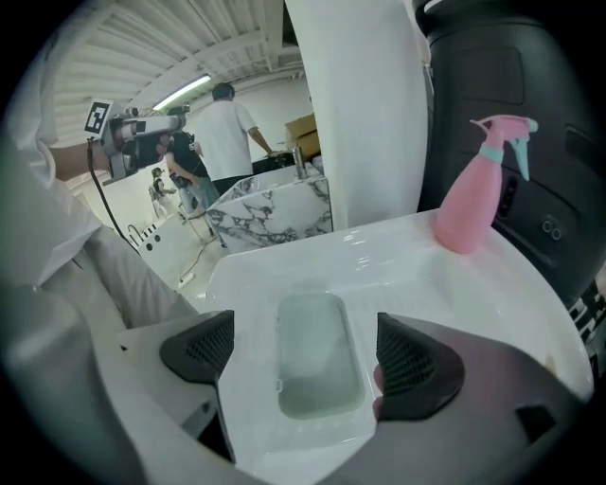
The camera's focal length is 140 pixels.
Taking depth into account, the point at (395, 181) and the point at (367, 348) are 37.5cm apart.
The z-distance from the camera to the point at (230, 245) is 57.0cm.
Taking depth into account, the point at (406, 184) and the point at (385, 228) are 23.1cm apart.
